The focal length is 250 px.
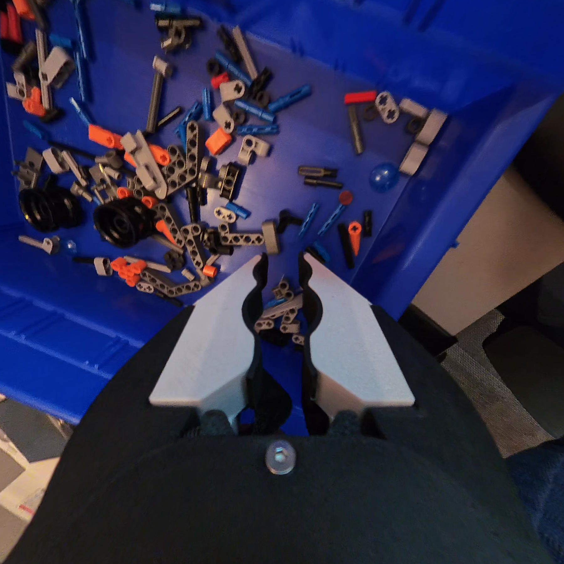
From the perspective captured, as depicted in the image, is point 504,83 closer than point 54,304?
Yes

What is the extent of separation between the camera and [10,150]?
0.593ft

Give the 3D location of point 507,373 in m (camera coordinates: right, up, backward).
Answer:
(0.314, -0.127, -0.349)

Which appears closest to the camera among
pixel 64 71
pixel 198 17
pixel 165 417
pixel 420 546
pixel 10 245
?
pixel 420 546

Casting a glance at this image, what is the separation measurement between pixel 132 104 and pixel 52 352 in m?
0.156

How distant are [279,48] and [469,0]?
0.093 meters

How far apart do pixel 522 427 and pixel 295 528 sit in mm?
1567

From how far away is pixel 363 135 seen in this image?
0.142 metres

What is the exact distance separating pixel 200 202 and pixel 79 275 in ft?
0.394

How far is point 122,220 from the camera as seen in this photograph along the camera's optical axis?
6.70 inches

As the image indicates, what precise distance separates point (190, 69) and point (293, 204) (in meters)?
0.094

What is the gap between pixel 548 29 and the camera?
69 mm

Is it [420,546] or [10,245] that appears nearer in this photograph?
[420,546]

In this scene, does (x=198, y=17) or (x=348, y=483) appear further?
(x=198, y=17)

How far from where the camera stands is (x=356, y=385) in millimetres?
66

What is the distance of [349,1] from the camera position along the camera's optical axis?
0.086 meters

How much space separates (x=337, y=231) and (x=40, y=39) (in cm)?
20.6

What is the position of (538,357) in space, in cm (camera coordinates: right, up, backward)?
(33.9, -10.0, -33.1)

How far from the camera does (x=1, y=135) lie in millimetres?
173

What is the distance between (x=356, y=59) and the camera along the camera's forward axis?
0.116m

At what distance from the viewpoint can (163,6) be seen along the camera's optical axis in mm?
128

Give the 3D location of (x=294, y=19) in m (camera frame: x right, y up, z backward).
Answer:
(0.005, 0.111, -0.107)

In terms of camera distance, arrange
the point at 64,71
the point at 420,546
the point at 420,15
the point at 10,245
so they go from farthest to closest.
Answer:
the point at 10,245 > the point at 64,71 > the point at 420,15 > the point at 420,546
